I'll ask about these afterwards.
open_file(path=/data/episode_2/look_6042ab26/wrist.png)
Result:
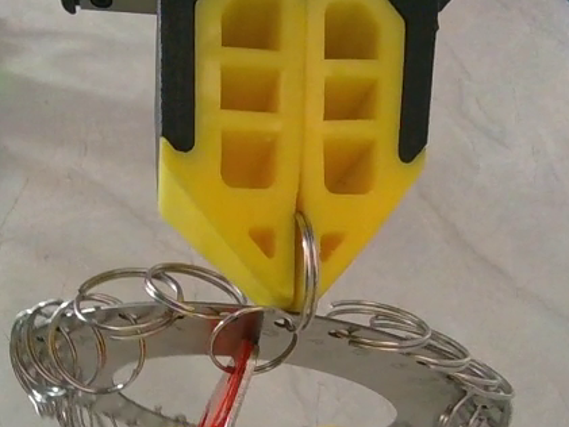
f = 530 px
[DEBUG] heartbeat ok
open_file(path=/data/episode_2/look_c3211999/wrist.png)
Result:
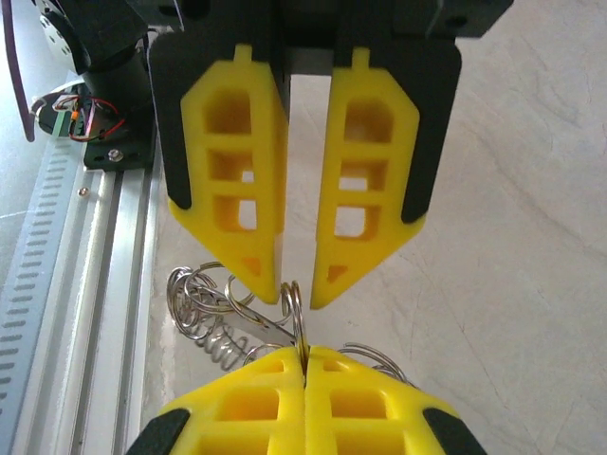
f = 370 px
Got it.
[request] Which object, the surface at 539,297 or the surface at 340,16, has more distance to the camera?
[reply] the surface at 539,297
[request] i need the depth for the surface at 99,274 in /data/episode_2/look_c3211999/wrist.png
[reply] about 32.8cm
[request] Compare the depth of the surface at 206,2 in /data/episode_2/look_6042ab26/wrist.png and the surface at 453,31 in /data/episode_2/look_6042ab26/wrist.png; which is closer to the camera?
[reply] the surface at 206,2 in /data/episode_2/look_6042ab26/wrist.png
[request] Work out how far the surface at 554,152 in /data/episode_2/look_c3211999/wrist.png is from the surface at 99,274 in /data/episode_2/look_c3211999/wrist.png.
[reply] about 47.4cm
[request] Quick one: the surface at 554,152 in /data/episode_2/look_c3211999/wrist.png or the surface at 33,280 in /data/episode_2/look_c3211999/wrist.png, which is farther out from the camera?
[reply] the surface at 554,152 in /data/episode_2/look_c3211999/wrist.png
